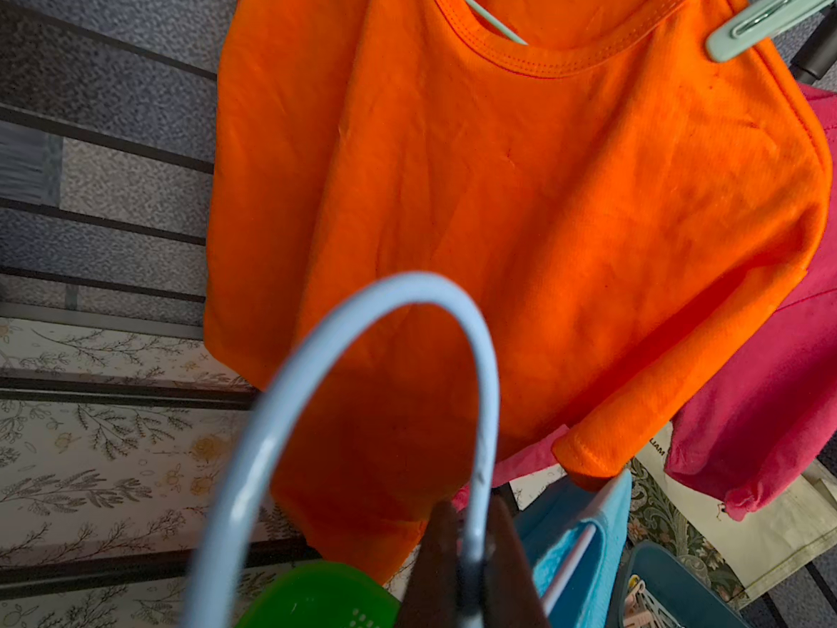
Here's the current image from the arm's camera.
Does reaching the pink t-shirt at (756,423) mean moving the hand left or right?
It's right for the pink t-shirt at (756,423).
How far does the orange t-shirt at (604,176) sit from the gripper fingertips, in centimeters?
I estimate 17.3 centimeters.
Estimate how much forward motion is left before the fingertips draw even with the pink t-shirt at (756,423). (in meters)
That'd be 0.205 meters.
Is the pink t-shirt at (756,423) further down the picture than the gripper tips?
No.
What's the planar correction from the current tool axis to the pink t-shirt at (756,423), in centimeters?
You'd move 22.2 centimeters right and 18.7 centimeters down.
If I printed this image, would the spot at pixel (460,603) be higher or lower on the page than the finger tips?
In the image, the spot at pixel (460,603) appears lower than the finger tips.
